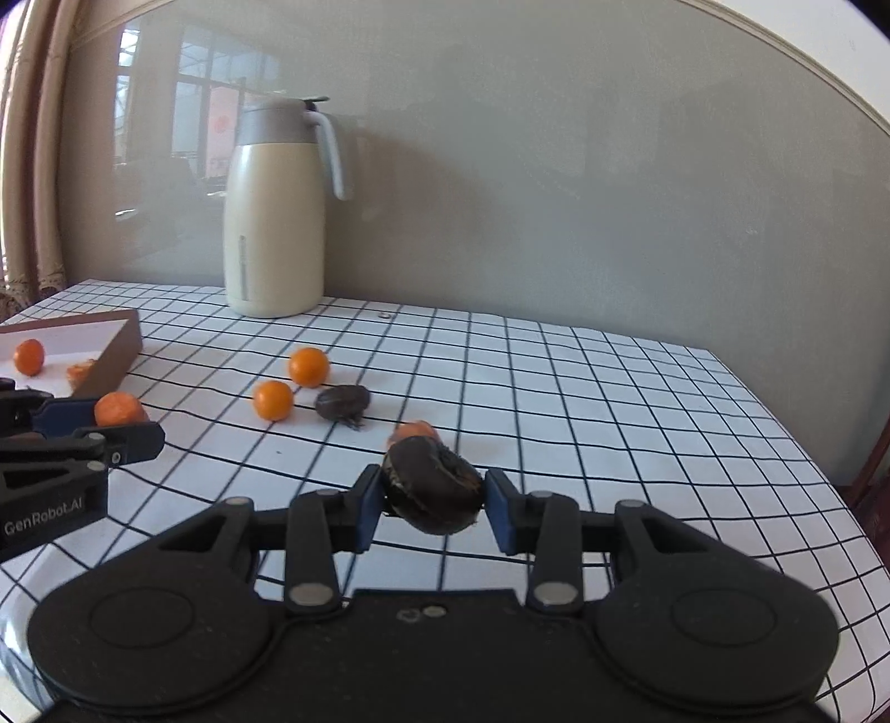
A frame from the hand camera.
Depth comparison of the dark wrinkled fruit at x=431, y=485 and the grey lid: the farther is the grey lid.
The width across the dark wrinkled fruit at x=431, y=485 works out to 0.037 m.
The range from the camera to the small orange fruit at x=307, y=367 is 0.343 m.
